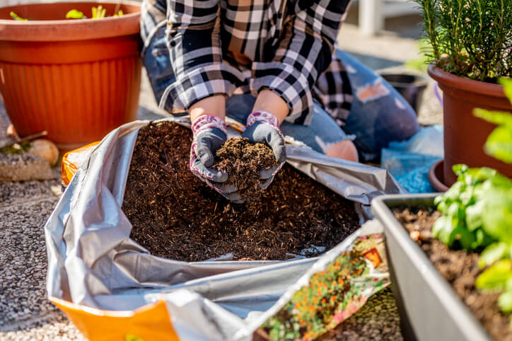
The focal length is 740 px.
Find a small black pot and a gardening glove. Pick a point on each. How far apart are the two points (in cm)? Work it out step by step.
Small black pot: pixel (407, 86), depth: about 205.4 cm
Gardening glove: pixel (206, 155), depth: about 132.6 cm
Gap across the image: about 55.2 cm
Depth gap = 205.4 - 132.6 = 72.8 cm
Total distance = sqrt(gap across the image^2 + depth gap^2) = sqrt(55.2^2 + 72.8^2) = 91.4 cm
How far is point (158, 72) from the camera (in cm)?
170.8
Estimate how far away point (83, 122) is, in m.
1.796
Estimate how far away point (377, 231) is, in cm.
113.4
